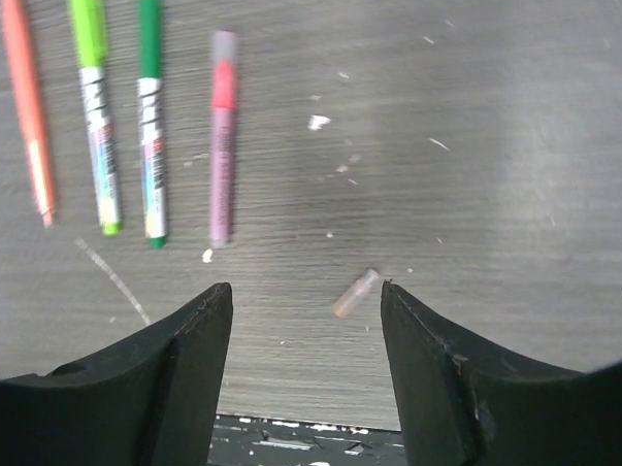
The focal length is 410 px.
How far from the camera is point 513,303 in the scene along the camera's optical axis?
0.219 m

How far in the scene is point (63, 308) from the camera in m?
0.291

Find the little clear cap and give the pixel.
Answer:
(355, 293)

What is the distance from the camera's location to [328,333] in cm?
24.8

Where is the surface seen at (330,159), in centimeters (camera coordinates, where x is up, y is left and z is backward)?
(4.1, -1.1, -22.4)

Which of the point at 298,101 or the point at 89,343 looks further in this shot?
the point at 89,343

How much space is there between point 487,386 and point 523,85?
18.2cm

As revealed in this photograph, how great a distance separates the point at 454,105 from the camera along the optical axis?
0.671ft

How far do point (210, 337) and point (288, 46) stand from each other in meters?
0.163

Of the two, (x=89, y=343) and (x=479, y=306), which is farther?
(x=89, y=343)

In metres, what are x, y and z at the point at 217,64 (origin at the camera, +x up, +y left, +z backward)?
(0.090, 0.050, -0.218)

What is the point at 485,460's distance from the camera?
65mm

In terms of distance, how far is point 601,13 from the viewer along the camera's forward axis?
0.183 metres

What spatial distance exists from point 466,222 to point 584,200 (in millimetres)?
56

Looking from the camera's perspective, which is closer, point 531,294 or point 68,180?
point 531,294

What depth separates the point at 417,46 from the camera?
20.3 centimetres

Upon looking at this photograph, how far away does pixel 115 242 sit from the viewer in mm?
268

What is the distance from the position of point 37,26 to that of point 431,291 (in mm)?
283
